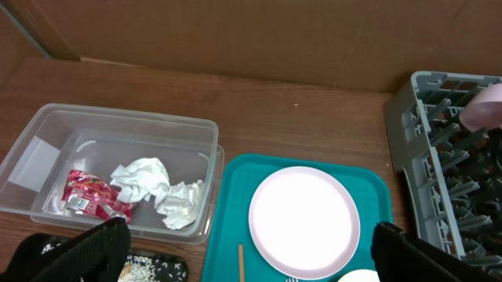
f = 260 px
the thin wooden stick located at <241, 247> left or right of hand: left
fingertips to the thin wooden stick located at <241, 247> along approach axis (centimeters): 23.2
